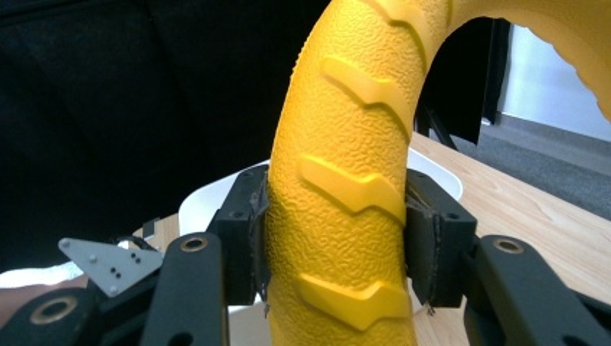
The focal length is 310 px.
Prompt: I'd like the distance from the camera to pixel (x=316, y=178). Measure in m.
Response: 0.076

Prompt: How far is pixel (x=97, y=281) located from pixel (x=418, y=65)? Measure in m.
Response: 0.321

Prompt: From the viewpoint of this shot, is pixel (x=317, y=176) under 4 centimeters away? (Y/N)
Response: N.

